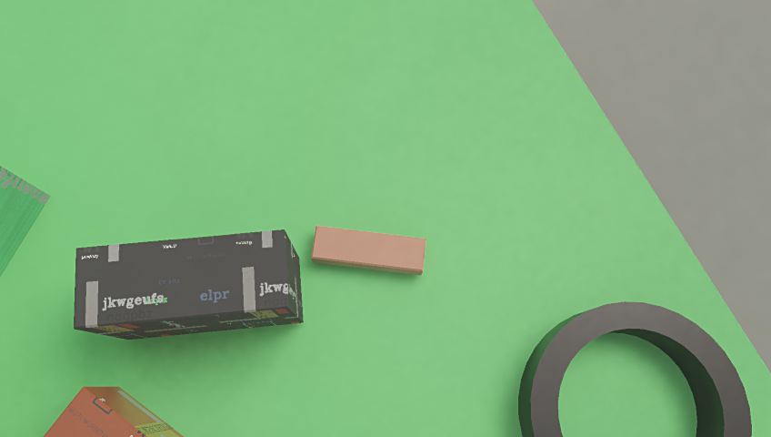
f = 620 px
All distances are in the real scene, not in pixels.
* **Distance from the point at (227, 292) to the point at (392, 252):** 89 mm
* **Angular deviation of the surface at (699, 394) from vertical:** 0 degrees
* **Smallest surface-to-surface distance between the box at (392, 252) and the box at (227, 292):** 7 mm
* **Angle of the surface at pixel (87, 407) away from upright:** 90 degrees
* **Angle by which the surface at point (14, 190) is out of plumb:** 0 degrees
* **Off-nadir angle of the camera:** 15 degrees
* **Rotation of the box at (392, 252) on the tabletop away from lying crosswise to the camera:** 7 degrees
